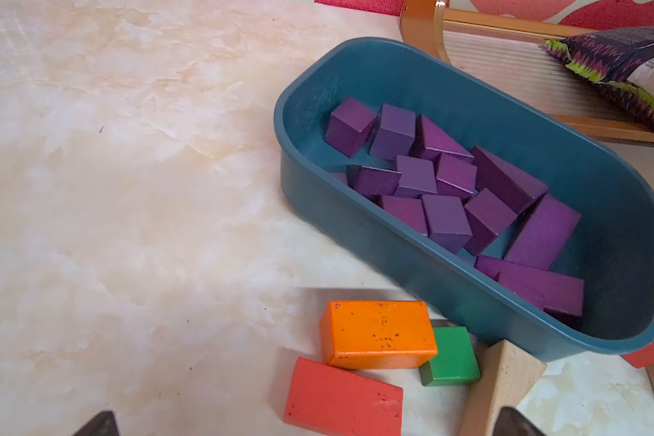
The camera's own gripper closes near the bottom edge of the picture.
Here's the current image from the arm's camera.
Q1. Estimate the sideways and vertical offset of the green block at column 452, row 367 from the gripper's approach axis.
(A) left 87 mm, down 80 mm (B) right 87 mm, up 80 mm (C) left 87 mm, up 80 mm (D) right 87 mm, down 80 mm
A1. D

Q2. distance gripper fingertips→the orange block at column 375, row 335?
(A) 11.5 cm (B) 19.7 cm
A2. A

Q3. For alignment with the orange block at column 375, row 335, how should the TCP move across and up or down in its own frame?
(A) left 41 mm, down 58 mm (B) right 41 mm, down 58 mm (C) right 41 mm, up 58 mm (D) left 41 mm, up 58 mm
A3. B

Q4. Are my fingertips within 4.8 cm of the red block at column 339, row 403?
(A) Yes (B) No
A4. B

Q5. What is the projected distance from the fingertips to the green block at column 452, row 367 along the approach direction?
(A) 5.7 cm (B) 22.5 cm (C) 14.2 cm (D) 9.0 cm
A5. D

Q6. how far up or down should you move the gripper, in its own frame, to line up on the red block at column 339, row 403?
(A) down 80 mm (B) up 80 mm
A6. A

